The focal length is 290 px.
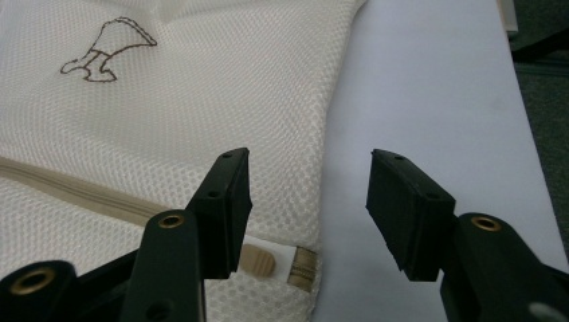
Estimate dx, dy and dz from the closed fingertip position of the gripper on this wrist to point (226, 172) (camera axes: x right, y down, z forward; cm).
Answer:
(-2.6, -0.5, -2.6)

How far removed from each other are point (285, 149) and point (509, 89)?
14.4 cm

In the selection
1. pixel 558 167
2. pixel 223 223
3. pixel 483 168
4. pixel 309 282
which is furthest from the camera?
pixel 558 167

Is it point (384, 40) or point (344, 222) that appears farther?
point (384, 40)

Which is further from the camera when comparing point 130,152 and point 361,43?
point 361,43

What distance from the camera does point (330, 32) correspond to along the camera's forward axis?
0.193m

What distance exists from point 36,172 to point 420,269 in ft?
0.701

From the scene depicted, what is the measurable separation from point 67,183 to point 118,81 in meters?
0.089

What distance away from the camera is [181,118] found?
0.199 meters

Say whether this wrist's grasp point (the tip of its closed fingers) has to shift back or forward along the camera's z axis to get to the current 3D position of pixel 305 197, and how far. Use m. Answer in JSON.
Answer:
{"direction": "forward", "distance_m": 0.029}

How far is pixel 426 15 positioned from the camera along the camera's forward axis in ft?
0.750

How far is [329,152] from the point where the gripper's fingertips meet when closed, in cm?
6.1

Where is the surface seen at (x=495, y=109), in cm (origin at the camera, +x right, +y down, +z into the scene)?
(12.6, -3.1, 17.1)

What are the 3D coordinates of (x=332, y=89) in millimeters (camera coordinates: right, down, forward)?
(29, -44, 175)

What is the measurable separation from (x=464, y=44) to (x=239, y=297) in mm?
219

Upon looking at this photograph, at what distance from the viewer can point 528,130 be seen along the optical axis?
0.161 meters

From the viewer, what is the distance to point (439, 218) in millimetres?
73

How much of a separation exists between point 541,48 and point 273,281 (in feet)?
4.212

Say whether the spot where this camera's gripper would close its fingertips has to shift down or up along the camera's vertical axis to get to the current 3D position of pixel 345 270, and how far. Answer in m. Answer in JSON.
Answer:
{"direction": "down", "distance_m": 0.042}

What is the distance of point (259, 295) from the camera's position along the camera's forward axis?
0.381 ft

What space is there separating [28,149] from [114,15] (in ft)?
0.456

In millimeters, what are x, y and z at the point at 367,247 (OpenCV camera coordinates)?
(40, 41, 138)

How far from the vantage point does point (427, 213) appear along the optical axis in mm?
72

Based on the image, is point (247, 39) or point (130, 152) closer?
point (130, 152)

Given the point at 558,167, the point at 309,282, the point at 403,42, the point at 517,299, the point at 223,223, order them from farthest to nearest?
the point at 558,167, the point at 403,42, the point at 309,282, the point at 223,223, the point at 517,299

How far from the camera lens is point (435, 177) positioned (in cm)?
15.3

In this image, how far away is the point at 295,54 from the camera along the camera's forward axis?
200mm
